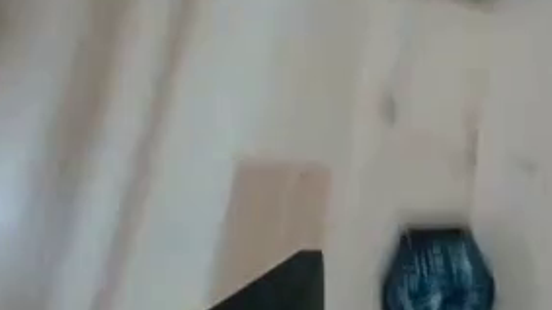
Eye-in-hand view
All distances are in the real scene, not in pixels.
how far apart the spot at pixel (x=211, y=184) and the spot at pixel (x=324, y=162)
About 4.4 cm

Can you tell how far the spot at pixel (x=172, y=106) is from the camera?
About 26.6 cm

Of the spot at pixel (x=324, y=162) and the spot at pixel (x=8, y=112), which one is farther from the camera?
The spot at pixel (x=8, y=112)

